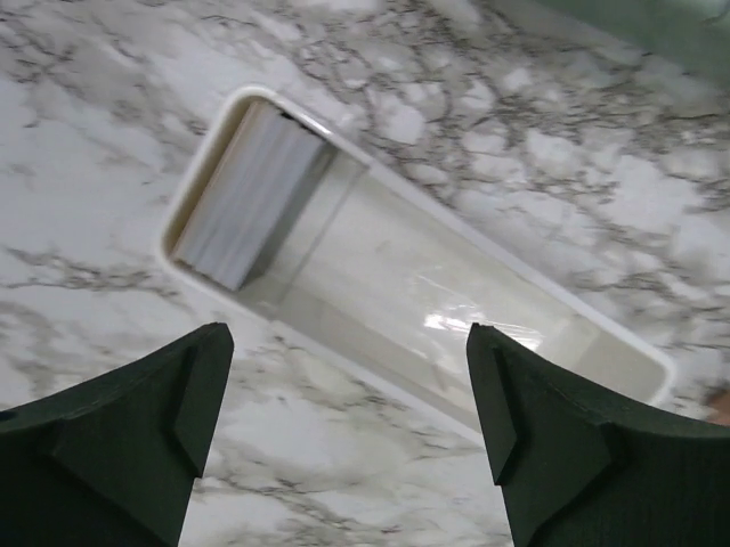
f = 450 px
- how far r the fingers from the white tray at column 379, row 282
Report lengths in centimeters.
- 13.4 cm
